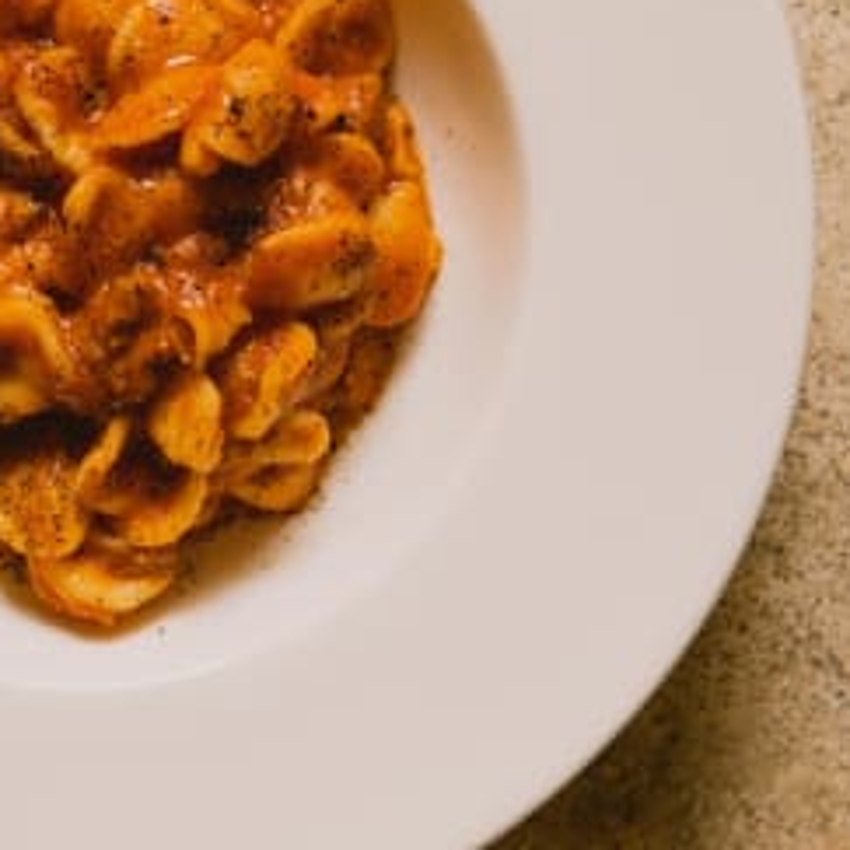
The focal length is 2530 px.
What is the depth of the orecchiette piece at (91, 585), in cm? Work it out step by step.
Endpoints: (24, 577), (176, 581)
Real size ~ 3.1 cm
Apparent size = sqrt((176 - 24)**2 + (581 - 577)**2) = 152 px
Depth = focal length * real size / apparent size = 2530 * 3.1 / 152 = 51.6 cm
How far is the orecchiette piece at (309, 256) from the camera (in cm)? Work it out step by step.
Endpoints: (243, 284), (375, 247)
Real size ~ 2.6 cm
Apparent size = sqrt((375 - 243)**2 + (284 - 247)**2) = 137 px
Depth = focal length * real size / apparent size = 2530 * 2.6 / 137 = 48.0 cm
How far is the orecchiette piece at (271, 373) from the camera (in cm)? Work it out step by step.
Endpoints: (315, 333), (224, 424)
Real size ~ 2.5 cm
Apparent size = sqrt((315 - 224)**2 + (424 - 333)**2) = 129 px
Depth = focal length * real size / apparent size = 2530 * 2.5 / 129 = 49.0 cm
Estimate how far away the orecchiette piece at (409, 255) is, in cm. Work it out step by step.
Endpoints: (409, 182), (402, 328)
Real size ~ 2.9 cm
Apparent size = sqrt((409 - 402)**2 + (328 - 182)**2) = 146 px
Depth = focal length * real size / apparent size = 2530 * 2.9 / 146 = 50.3 cm
